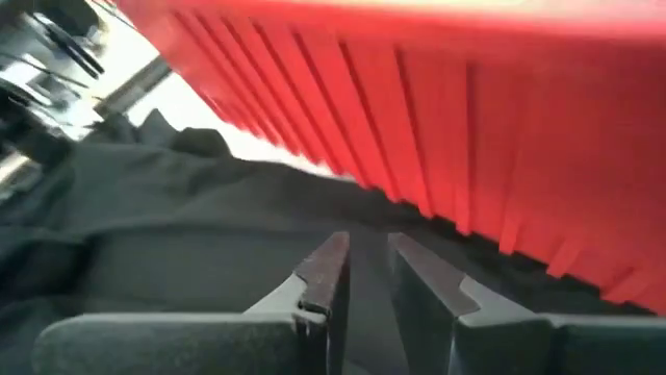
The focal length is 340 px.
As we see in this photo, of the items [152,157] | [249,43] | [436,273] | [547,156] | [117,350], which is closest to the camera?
[117,350]

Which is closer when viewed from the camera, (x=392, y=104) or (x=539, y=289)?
(x=392, y=104)

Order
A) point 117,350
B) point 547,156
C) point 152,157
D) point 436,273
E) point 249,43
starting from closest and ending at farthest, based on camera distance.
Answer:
point 117,350 → point 436,273 → point 547,156 → point 249,43 → point 152,157

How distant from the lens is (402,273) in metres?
0.083

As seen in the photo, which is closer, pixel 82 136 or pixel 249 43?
pixel 249 43

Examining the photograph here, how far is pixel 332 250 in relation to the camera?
0.089m

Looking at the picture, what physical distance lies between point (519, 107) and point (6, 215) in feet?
2.050

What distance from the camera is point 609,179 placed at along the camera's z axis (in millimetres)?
123

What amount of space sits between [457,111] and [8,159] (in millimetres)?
680

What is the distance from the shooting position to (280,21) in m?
0.152

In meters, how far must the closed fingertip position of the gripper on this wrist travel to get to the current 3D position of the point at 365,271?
0.176

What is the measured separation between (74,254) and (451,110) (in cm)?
41.8

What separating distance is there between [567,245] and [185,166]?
39.7 centimetres

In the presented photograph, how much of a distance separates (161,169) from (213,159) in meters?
0.075

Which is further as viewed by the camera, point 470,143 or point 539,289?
point 539,289

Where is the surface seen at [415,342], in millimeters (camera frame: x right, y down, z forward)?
(18, 34, 76)

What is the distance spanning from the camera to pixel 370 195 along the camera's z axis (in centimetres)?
31.9

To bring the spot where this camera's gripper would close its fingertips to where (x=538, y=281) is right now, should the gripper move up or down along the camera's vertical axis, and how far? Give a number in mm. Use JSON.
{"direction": "down", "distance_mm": 46}

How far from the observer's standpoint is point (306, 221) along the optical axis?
1.064 feet

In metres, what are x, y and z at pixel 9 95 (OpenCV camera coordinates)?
(-0.422, -0.123, 0.434)

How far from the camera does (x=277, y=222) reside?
13.17 inches

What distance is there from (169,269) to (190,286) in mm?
39

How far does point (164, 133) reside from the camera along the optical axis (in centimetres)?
48.3

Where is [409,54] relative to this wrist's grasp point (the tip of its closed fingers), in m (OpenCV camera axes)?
(0.018, -0.070, 0.018)

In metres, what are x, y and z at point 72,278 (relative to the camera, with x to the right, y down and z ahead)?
(-0.284, 0.096, 0.360)

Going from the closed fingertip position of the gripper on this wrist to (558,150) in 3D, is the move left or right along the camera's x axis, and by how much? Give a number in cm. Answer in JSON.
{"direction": "right", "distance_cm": 7.3}

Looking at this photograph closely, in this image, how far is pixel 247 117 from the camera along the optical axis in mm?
280
